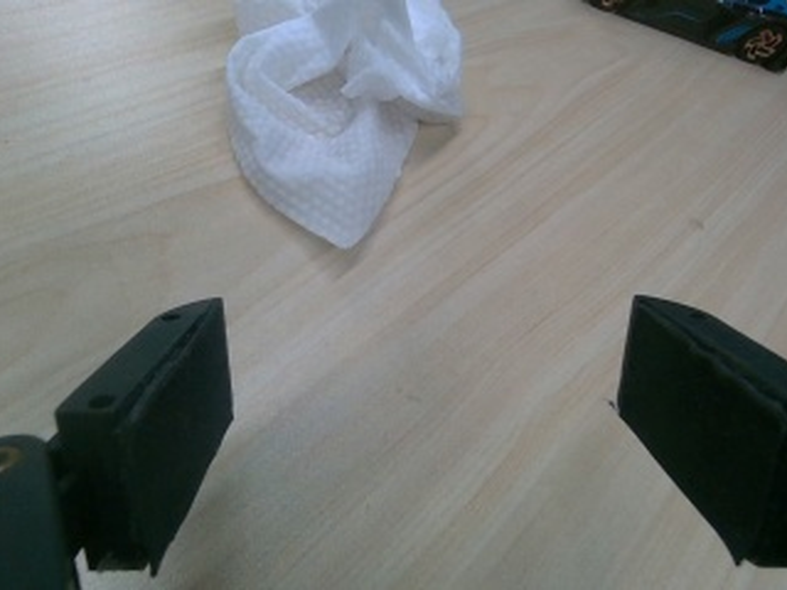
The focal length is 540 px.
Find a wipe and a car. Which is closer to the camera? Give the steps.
Wipe: at (343, 67), depth ≈ 19.0 cm
Car: at (756, 30), depth ≈ 28.4 cm
Comparison: 19.0 < 28.4
Closer: wipe
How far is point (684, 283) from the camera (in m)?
0.192
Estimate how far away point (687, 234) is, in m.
0.207
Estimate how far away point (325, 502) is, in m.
0.125
